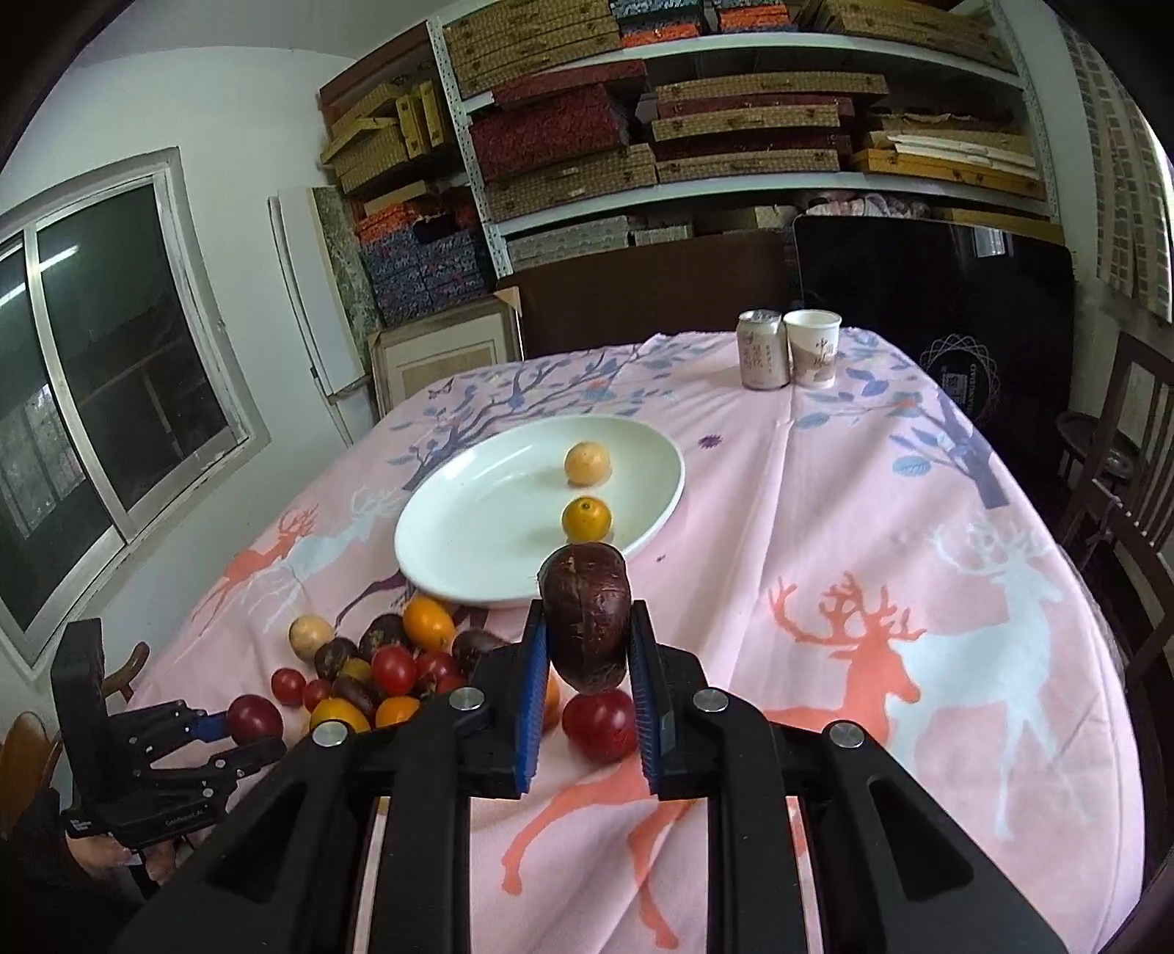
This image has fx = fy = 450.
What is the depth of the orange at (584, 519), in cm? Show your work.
Actual span ≈ 3.6 cm
Endpoints: (561, 519), (611, 519)
Span in pixels = 611 − 561 = 50 px
Distance from the camera = focal length × actual span / span in pixels = 450 × 3.6 / 50 = 32.4 cm
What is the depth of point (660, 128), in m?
0.927
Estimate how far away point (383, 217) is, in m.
1.358
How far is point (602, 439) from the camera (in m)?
0.453
